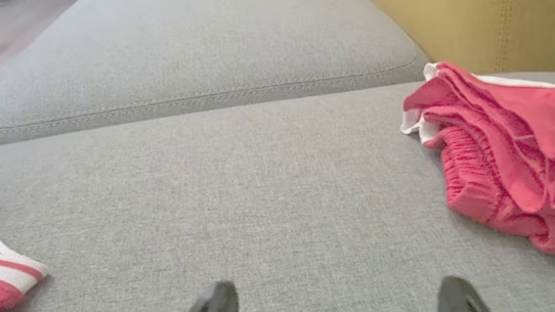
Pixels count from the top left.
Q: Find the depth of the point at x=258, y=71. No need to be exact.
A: 23 inches
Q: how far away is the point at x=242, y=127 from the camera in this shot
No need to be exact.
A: 14 inches
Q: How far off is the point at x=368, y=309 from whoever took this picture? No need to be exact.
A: 7 inches
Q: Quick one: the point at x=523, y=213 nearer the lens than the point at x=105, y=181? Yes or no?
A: yes
